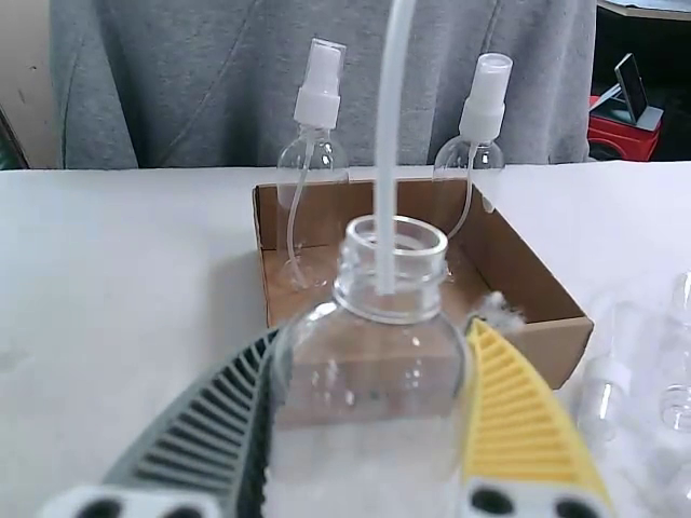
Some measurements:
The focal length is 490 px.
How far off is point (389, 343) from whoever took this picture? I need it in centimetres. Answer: 10.8 centimetres.
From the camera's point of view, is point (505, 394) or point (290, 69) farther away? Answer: Point (290, 69).
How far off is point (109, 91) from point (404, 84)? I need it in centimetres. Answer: 28.5 centimetres.
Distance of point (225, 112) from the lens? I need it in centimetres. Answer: 48.5 centimetres.
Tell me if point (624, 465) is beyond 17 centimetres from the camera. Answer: Yes.
